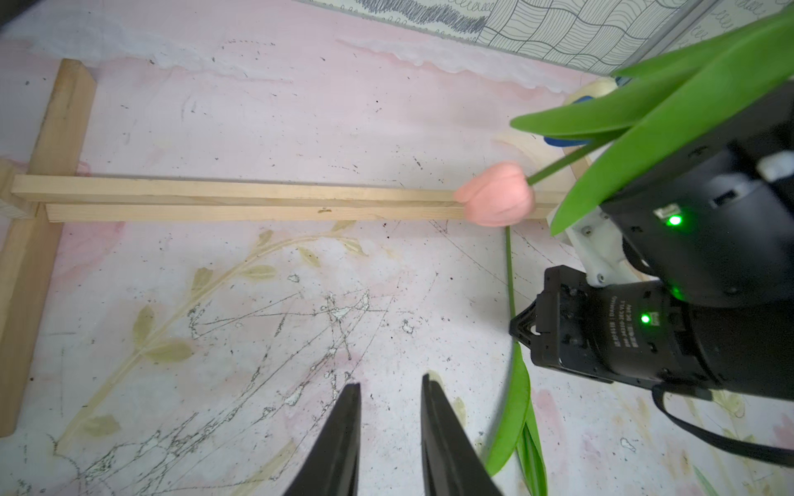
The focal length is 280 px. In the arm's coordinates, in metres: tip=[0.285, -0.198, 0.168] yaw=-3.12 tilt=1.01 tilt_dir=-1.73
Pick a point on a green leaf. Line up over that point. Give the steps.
Green leaf: at (704, 482)
Going straight down, the gripper lands at: (341, 405)
Offset right in the picture ≈ 0.380 m
Offset up in the picture ≈ -0.065 m
Picture right, in the arm's axes = (cos(yaw), sin(yaw)) = (cos(-3.12), sin(-3.12)) = (-1.000, -0.022)
Picture up, in the arm's axes = (-sin(yaw), cos(yaw)) = (0.022, -1.000)
Move = offset right × picture right + offset up × picture up = 0.380 × (-1.000, -0.022) + (-0.065) × (0.022, -1.000) = (-0.381, 0.057) m
New position = tip + move = (0.285, -0.198) + (-0.381, 0.057) = (-0.096, -0.141) m
Length of the move = √((-0.381)² + 0.057²) = 0.385 m
Already lined up (within 0.02 m)? 0.385 ≥ 0.02, so no
